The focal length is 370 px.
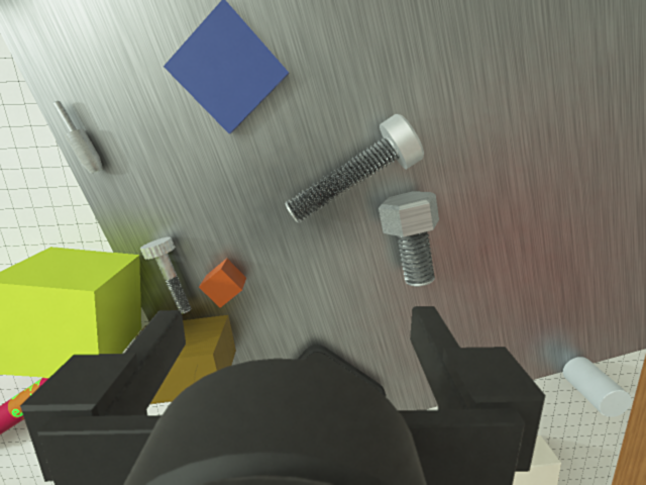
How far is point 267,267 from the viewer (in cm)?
25.5

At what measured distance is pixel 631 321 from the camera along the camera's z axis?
282 millimetres

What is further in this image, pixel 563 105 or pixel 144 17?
pixel 563 105

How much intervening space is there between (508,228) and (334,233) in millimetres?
119

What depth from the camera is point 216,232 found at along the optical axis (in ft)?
0.81

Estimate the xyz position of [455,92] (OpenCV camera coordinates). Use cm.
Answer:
(8.1, -9.1, 22.6)

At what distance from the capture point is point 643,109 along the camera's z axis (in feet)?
0.77

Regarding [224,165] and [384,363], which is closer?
[224,165]

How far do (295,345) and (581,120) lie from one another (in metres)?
0.24

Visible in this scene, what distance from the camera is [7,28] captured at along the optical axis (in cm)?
20.4

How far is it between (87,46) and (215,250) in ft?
0.45

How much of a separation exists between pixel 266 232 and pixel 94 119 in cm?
12.2

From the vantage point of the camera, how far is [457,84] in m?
0.22

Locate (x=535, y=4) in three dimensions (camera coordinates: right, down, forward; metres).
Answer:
(0.122, -0.136, 0.213)

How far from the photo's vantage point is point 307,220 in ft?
0.81

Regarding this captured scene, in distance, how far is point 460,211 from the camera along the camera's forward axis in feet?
0.82

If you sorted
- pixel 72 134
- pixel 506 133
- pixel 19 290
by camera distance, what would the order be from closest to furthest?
1. pixel 19 290
2. pixel 72 134
3. pixel 506 133

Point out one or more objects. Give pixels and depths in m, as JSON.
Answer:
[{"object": "cylinder", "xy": [597, 387], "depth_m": 0.262}, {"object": "plug", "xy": [80, 142], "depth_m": 0.215}, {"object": "cube", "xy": [223, 283], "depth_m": 0.236}, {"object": "tile", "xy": [226, 67], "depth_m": 0.209}, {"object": "bolt", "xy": [372, 160], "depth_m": 0.215}]
